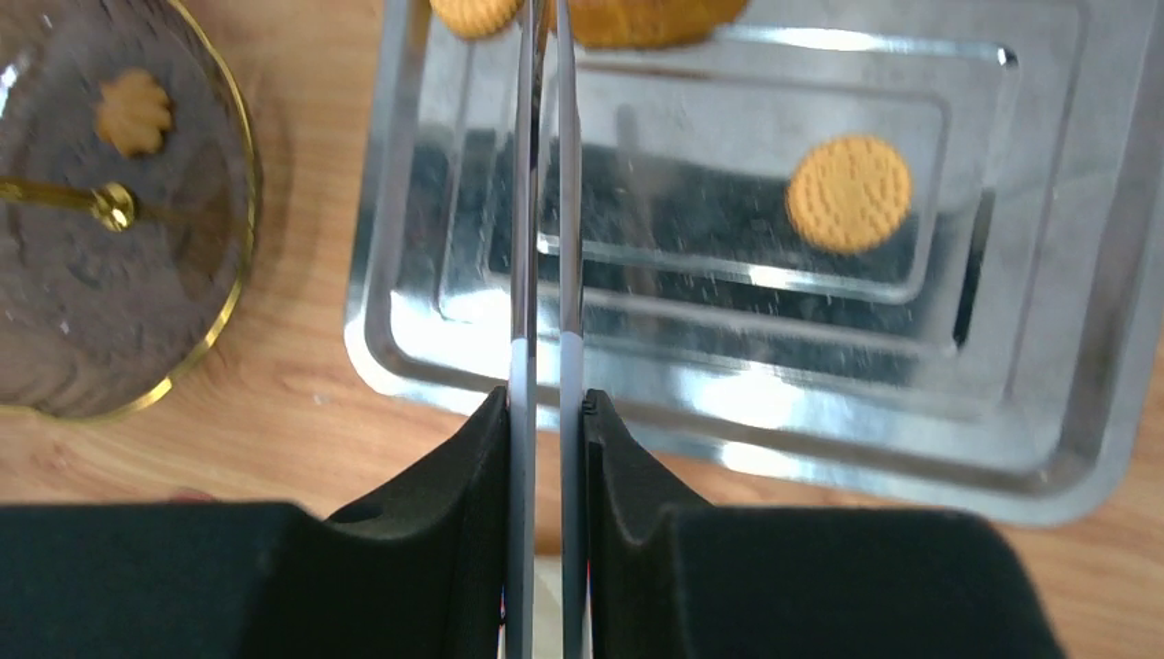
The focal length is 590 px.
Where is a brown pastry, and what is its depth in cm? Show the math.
Location: (135, 120)
Endpoints: (134, 69), (134, 154)
Span in pixels = 154 - 69 = 85 px
Actual span ≈ 4.5 cm
Depth = focal length * actual span / span in pixels = 590 * 4.5 / 85 = 31.2 cm
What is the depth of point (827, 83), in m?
0.258
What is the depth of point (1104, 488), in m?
0.236
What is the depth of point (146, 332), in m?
0.331
